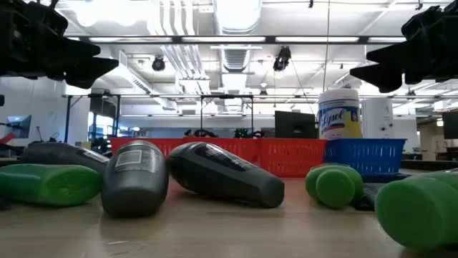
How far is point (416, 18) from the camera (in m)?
0.380
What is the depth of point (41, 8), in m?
0.361
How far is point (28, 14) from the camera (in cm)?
36.0
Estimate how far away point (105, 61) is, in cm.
41.0
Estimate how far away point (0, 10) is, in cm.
28.9
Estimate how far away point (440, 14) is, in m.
0.356
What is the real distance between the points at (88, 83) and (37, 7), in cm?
13.0
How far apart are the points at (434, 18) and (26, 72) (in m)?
0.644
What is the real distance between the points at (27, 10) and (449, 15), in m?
0.646
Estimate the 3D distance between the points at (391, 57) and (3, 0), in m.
0.615
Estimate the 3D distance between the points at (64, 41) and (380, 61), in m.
0.471
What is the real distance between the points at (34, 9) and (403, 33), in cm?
62.0
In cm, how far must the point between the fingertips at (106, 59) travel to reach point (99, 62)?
4.5
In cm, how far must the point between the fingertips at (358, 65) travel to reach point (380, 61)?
4.8
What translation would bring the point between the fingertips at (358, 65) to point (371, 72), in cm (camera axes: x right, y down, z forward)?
4.3, 0.3, 3.4
